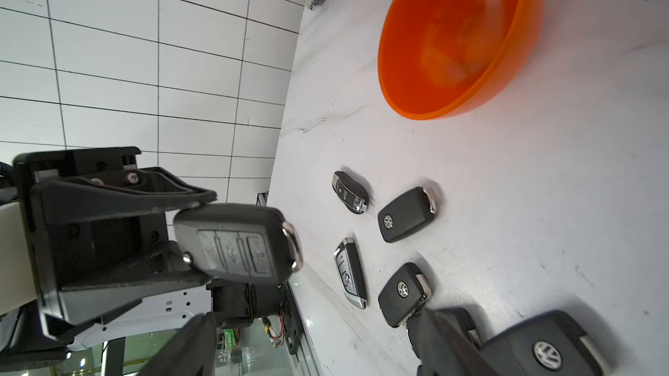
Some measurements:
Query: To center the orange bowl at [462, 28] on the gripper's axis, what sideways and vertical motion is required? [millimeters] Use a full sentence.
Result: Aligning the claw with the orange bowl at [462, 28] in the gripper's frame takes 112 mm right and 87 mm up.
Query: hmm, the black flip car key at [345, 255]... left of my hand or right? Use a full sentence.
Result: With the gripper as reference, the black flip car key at [345, 255] sits to the right.
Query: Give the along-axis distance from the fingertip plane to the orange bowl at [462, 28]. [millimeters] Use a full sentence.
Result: Along the tool axis, the orange bowl at [462, 28] sits beyond the tool tip by 173 mm.
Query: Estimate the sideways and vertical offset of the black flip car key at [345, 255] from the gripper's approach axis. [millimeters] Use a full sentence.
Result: The sideways and vertical offset from the gripper's axis to the black flip car key at [345, 255] is 37 mm right and 155 mm down.
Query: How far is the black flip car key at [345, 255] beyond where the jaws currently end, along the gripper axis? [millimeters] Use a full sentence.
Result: Measured along the approach axis, the fingertips are short of the black flip car key at [345, 255] by 205 mm.
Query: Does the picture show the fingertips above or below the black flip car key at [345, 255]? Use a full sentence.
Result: In the picture, the fingertips are below the black flip car key at [345, 255].
